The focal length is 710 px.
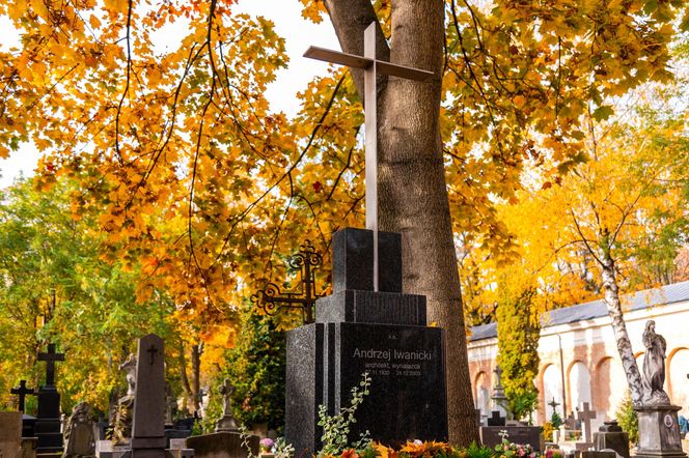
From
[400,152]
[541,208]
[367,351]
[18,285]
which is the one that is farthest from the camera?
[18,285]

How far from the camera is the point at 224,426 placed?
17.4m

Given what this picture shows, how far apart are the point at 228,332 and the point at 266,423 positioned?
5.61 m

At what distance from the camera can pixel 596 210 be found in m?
20.6

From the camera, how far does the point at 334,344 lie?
534 cm

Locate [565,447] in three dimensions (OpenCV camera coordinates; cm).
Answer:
(638, 632, 2056)

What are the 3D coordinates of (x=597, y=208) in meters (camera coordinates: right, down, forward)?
(7.34, -0.59, 20.64)

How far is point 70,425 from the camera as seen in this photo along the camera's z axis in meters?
17.1

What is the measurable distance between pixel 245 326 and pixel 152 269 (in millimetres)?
9190

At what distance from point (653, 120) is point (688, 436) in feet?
36.7

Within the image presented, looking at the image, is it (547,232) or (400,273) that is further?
(547,232)

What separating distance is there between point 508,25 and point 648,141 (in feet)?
38.7

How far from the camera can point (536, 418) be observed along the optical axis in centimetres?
3173

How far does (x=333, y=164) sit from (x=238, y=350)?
9733 mm

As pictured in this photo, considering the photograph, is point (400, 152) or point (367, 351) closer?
point (367, 351)

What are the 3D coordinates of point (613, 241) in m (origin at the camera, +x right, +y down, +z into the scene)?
(7.36, 0.35, 19.44)

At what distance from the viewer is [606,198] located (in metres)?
20.6

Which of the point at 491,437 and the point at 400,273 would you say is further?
the point at 491,437

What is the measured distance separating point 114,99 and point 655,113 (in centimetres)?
1129

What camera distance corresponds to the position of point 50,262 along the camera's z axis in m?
28.7

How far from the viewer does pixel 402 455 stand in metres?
4.72

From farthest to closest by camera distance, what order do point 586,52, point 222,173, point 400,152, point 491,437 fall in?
1. point 491,437
2. point 222,173
3. point 586,52
4. point 400,152

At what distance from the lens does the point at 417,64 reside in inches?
277
